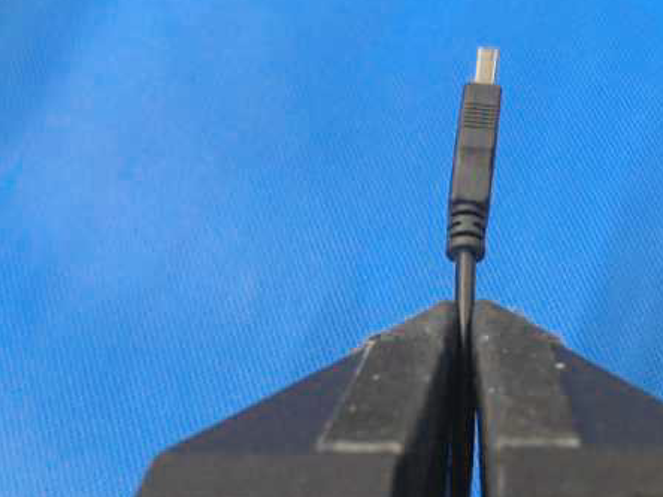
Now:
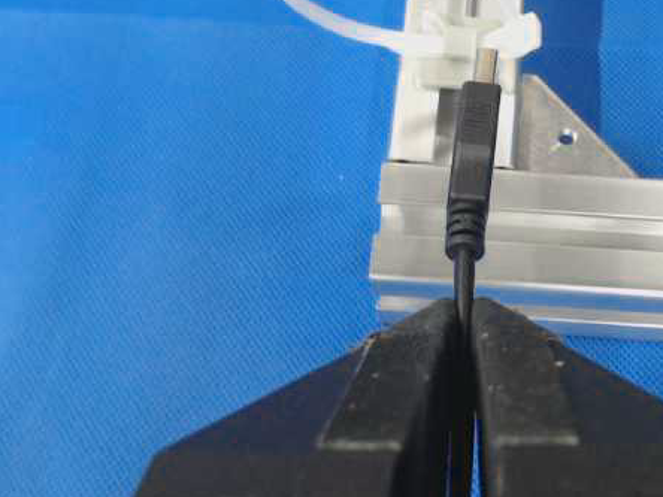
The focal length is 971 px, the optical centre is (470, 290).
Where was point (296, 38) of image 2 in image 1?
out of view
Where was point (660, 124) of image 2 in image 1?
out of view
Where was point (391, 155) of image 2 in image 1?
out of view
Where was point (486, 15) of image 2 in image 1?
out of view
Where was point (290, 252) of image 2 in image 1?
out of view
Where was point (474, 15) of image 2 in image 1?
out of view
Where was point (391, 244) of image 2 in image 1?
out of view
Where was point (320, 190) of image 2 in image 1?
out of view
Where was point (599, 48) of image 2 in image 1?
out of view
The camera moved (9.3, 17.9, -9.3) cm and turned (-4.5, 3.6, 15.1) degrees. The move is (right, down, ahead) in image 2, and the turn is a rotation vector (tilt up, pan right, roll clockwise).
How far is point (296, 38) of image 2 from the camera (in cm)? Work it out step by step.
Same point in image 1: out of view, so can't triangulate
Depth ≈ 27.8 cm
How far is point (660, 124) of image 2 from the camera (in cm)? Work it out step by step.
Same point in image 1: out of view, so can't triangulate
Depth ≈ 26.6 cm
